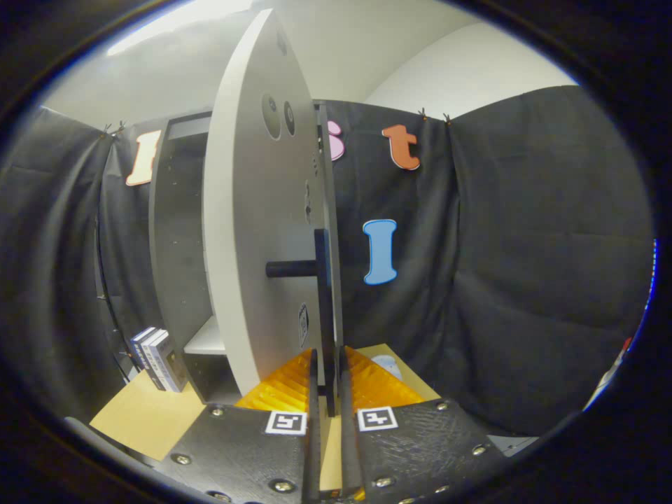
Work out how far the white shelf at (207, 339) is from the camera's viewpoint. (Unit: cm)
It's about 45.4 cm away.
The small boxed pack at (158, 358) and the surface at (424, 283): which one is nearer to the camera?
That's the small boxed pack at (158, 358).
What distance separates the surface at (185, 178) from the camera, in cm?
Roughly 49.2 cm.
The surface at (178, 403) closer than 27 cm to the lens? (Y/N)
N
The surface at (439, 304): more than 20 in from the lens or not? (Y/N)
Y
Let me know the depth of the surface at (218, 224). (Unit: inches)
Around 3.7 in.
